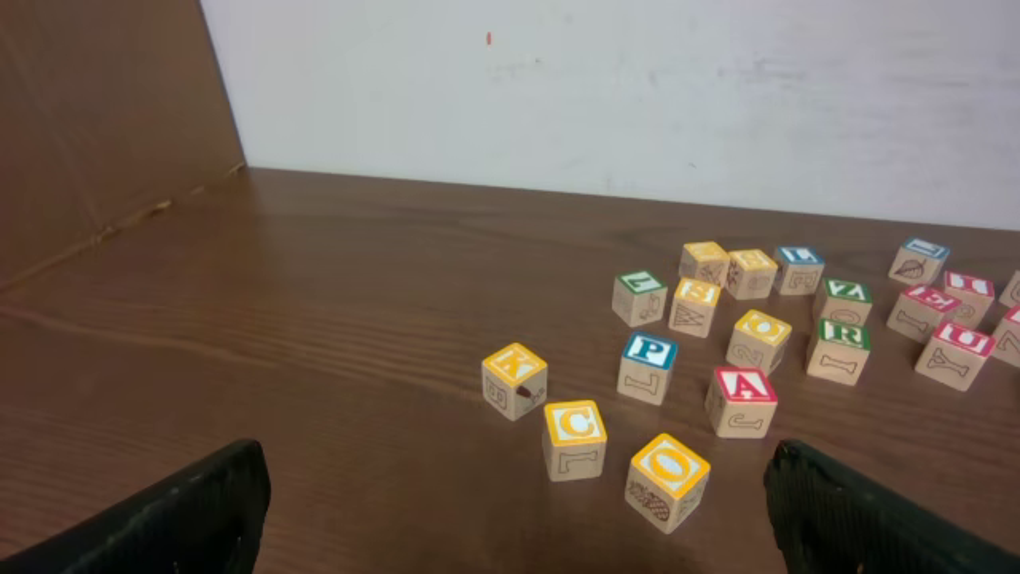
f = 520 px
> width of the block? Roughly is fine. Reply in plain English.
4 cm, roughly.
